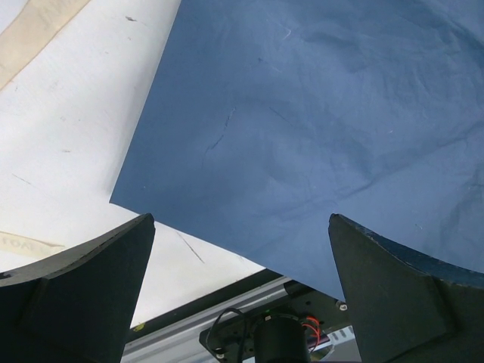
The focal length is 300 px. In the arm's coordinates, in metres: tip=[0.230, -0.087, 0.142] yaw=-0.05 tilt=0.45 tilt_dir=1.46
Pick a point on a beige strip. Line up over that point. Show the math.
Beige strip: at (41, 19)
Spot straight below the gripper: (238, 147)
Offset right in the image ≈ -0.145 m
Offset up in the image ≈ 0.102 m
Image right, in the arm's axes = (cos(yaw), sin(yaw)) = (cos(-0.05), sin(-0.05)) = (0.999, -0.050)
Image up, in the arm's axes = (-sin(yaw), cos(yaw)) = (0.050, 0.999)
Move = offset right · image right + offset up · image up = -0.145 · (0.999, -0.050) + 0.102 · (0.050, 0.999) = (-0.140, 0.109) m
Target = tip + move = (0.230, -0.087) + (-0.140, 0.109) = (0.090, 0.022) m
Length of the move = √((-0.140)² + 0.109²) = 0.177 m
Lined up already (within 0.02 m)? 0.177 ≥ 0.02, so no
